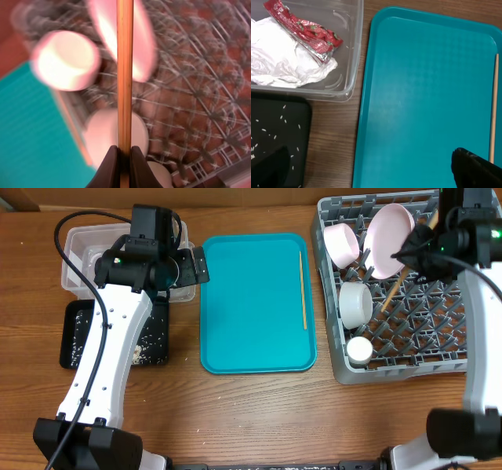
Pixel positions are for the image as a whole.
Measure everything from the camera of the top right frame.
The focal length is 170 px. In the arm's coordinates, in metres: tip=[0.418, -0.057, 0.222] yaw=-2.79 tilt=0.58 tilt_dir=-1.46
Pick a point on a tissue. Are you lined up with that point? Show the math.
Tissue: at (266, 52)
Where the gripper would land: (351, 125)
Offset right in the image ≈ -0.147 m
Offset up in the image ≈ 0.122 m
Image right, in the arm's axes = (cos(yaw), sin(yaw)) = (cos(-2.79), sin(-2.79)) = (-0.939, -0.344)
Image up, in the arm's axes = (-sin(yaw), cos(yaw)) = (0.344, -0.939)
Move = offset right × image right + offset up × image up = -0.147 × (-0.939, -0.344) + 0.122 × (0.344, -0.939) = (0.180, -0.064) m
Target = tip + move = (0.418, -0.057) + (0.180, -0.064) = (0.598, -0.121) m
Distance to move = √(0.180² + (-0.064)²) = 0.191 m
Lined up (within 0.02 m)? 0.191 ≥ 0.02, so no
